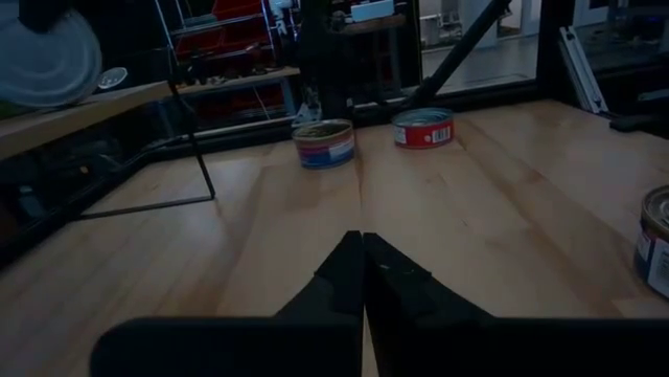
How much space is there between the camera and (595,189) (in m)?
0.30

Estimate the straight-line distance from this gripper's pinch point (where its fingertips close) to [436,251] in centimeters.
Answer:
16.8

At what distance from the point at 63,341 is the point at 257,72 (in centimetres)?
256.9

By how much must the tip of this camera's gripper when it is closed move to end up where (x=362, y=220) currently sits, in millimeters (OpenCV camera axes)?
(14, 8, 210)

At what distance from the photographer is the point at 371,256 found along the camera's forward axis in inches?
3.41

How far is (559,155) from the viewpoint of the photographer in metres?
0.37

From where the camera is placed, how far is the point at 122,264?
0.32 metres

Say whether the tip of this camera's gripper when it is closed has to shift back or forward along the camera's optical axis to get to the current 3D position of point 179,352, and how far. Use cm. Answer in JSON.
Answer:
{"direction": "back", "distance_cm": 7.4}

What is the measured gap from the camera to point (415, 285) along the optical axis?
0.07 metres

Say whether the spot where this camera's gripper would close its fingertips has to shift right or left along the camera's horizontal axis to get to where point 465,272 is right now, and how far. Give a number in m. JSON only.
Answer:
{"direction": "right", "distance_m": 0.080}

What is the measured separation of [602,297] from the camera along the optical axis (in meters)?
0.20

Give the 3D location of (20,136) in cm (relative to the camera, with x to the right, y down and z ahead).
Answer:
(-18.4, -3.2, 19.5)

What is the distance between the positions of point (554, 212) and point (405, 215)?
0.405 feet

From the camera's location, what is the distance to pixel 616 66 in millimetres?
575

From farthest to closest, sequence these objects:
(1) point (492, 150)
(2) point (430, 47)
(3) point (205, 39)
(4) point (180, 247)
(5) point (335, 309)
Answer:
(2) point (430, 47) > (3) point (205, 39) > (1) point (492, 150) > (4) point (180, 247) > (5) point (335, 309)

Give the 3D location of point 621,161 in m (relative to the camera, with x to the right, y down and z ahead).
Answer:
(0.285, -0.030, 0.334)

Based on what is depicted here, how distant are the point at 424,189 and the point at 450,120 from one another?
148 millimetres

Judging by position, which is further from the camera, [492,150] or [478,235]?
[492,150]

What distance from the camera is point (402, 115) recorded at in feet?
1.61

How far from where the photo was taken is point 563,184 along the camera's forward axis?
315 millimetres

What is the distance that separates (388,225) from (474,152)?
18.4cm

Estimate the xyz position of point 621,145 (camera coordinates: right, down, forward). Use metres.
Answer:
(0.312, -0.051, 0.367)

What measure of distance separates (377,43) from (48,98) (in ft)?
9.39

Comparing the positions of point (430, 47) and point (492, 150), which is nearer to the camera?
point (492, 150)

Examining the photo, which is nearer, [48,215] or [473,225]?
[473,225]

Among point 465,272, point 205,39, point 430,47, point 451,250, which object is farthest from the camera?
point 430,47

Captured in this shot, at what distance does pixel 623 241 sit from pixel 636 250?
3.1 cm
